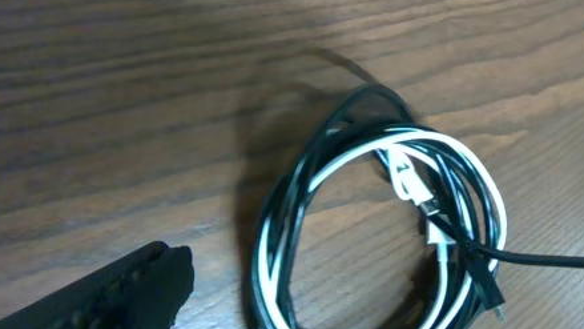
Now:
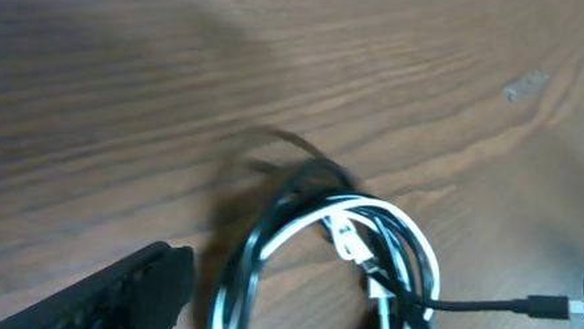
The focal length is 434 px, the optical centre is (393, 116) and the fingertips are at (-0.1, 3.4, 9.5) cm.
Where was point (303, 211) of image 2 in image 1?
[357, 141]
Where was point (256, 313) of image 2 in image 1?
[304, 249]
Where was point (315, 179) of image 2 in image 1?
[371, 108]
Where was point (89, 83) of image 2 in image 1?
out of view
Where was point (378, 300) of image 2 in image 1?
[437, 246]
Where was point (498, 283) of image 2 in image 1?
[571, 238]
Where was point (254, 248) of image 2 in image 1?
[302, 180]
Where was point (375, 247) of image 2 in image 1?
[436, 188]
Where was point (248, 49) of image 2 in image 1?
out of view
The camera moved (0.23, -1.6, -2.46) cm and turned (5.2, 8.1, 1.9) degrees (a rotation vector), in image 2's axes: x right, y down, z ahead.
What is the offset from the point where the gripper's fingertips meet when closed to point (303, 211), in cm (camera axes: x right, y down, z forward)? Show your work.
Match in image 1: (357, 141)
Lens distortion: small
Corrected for the turn = (357, 141) rotated by (-5.2, -8.1, -1.9) degrees = (295, 184)
Disparity in y = 184 - 211 = -27 px
Pixels from centre = 184 - 116 = 68 px
Depth = (focal length × move down - pixels from centre × move ahead) / disparity = (434 × (-1.6) - 68 × (-2.46)) / (-27) = (-694.4 - (-167.28)) / (-27) = -527.12 / (-27) = 19.5 cm
Right of the camera = (x - centre x) × depth / focal length = (303 - 393) × 19.5 / 434 = -4.0 cm
Down from the camera = (y - centre y) × depth / focal length = (211 - 116) × 19.5 / 434 = 4.3 cm
Offset = (right, down, depth) - fingertips = (-4.0, 4.3, 19.5) - (-0.1, 3.4, 9.5) = (-3.9, 0.9, 10.0) cm
Would the fingertips close on that exact spot? no
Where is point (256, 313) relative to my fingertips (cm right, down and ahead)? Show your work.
Match in image 1: (304, 249)
Lens distortion: small, but the shift is too small to rely on once the turn is undone
Depth ≈ 19.2 cm
Right of the camera = (x - centre x) × depth / focal length = (256 - 393) × 19.2 / 434 = -6.1 cm
Down from the camera = (y - centre y) × depth / focal length = (313 - 116) × 19.2 / 434 = 8.7 cm
Offset = (right, down, depth) - fingertips = (-6.1, 8.7, 19.2) - (-0.1, 3.4, 9.5) = (-6.0, 5.3, 9.7) cm
Would the fingertips close on that exact spot? no
